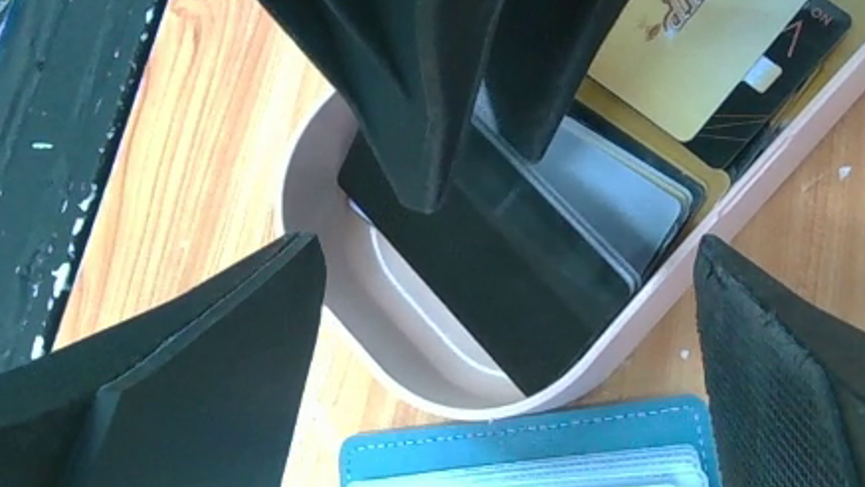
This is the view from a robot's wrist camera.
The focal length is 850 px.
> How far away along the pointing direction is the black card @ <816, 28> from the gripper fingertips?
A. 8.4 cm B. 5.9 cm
A. 8.4 cm
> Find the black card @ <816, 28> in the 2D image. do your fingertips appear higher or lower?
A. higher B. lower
B. lower
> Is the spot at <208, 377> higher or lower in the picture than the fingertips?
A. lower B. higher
A. lower
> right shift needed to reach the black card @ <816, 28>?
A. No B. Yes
B. Yes
